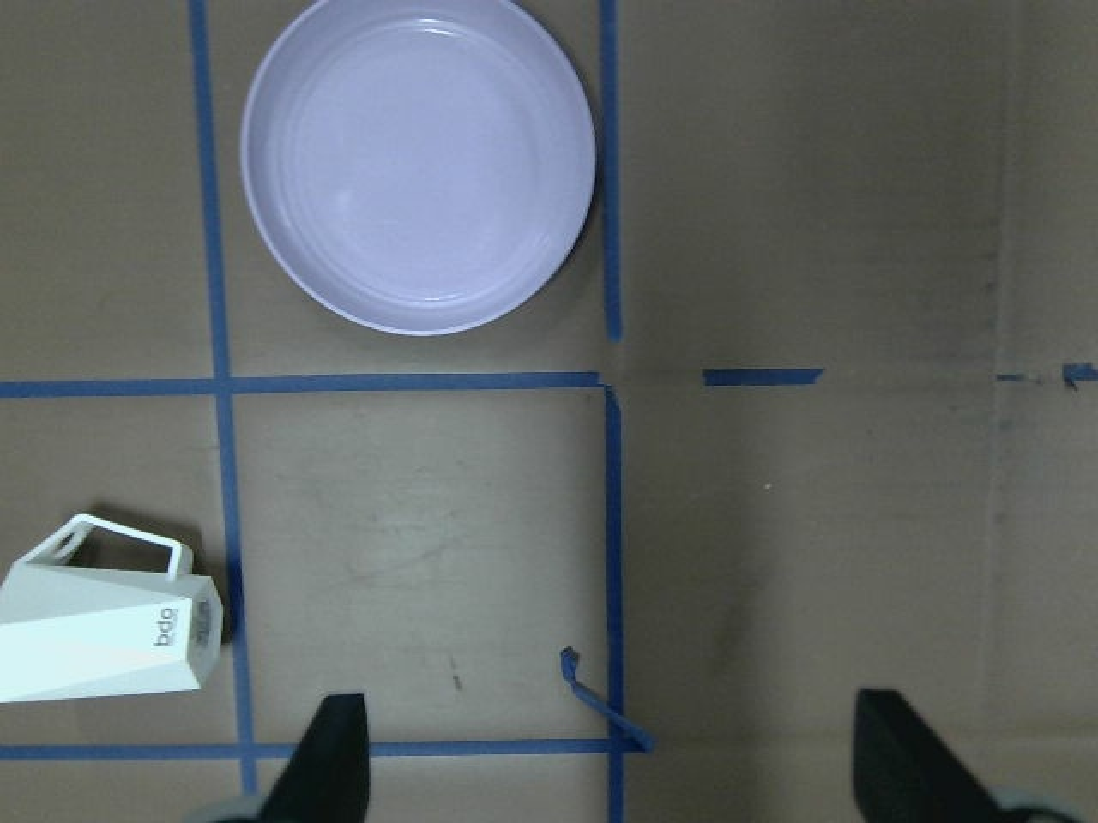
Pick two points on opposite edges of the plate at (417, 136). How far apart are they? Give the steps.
Actual size ~ 19.9 cm
Opposite edges: (242, 168), (594, 168)
Size in the image = 594 - 242 = 352 px
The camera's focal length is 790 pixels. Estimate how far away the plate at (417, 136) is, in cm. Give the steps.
Depth = focal length * actual size / size in the image = 790 * 19.9 / 352 = 44.7 cm
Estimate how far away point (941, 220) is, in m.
0.479
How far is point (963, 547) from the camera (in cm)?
50.4
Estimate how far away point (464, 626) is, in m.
0.508
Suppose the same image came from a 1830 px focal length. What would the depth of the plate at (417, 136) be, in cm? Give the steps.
Depth = focal length * actual size / size in the image = 1830 * 19.9 / 352 = 103.5 cm
